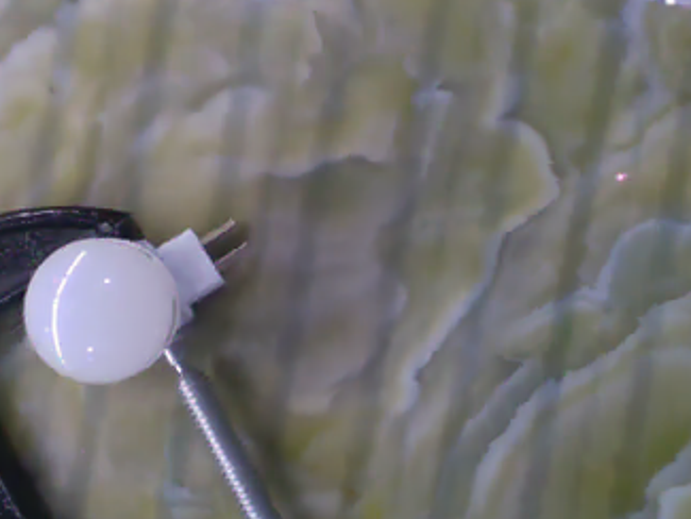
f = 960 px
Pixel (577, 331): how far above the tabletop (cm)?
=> 0.0 cm
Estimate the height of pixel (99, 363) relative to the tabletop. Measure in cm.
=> 9.8 cm
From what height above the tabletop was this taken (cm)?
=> 42.6 cm
